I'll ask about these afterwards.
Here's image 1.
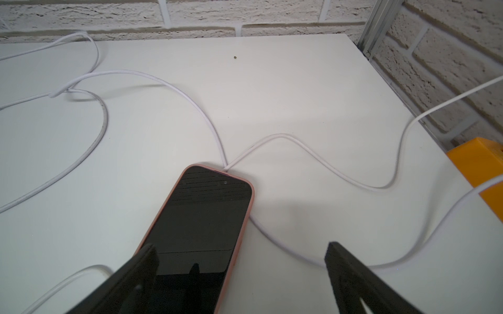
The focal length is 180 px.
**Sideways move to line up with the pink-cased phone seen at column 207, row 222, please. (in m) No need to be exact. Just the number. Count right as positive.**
-0.03

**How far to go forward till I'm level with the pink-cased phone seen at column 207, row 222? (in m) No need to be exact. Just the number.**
0.05

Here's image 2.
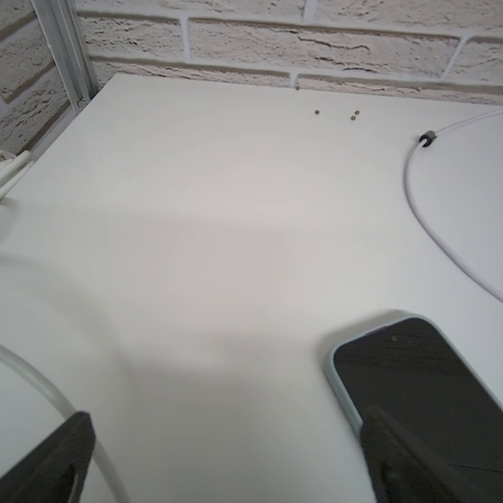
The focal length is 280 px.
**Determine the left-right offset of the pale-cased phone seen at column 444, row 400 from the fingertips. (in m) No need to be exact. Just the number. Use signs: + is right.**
0.11

